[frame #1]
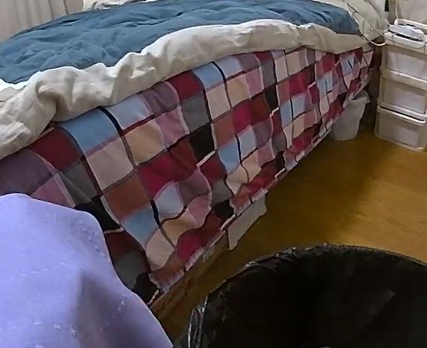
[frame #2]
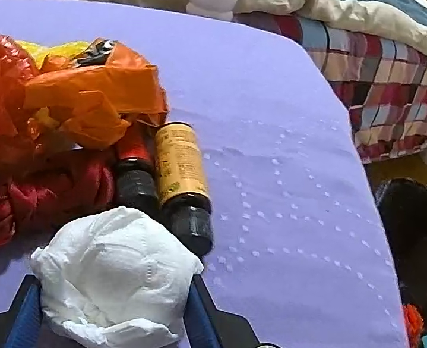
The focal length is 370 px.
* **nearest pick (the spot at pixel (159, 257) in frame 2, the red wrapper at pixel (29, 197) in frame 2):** the spot at pixel (159, 257) in frame 2
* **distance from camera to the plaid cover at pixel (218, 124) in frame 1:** 698 mm
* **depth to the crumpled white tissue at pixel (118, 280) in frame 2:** 102 mm
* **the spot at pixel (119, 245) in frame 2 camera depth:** 104 mm
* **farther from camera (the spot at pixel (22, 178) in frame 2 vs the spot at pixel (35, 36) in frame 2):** the spot at pixel (35, 36) in frame 2
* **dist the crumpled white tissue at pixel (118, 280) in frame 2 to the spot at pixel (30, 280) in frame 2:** 28 mm
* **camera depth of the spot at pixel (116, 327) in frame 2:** 97 mm
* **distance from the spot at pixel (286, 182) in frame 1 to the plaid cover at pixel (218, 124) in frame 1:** 749 mm
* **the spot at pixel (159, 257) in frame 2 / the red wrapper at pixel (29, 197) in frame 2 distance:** 63 mm
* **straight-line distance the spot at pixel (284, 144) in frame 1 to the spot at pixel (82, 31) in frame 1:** 623 mm
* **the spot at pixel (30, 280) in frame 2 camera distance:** 99 mm
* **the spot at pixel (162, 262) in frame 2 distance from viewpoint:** 107 mm
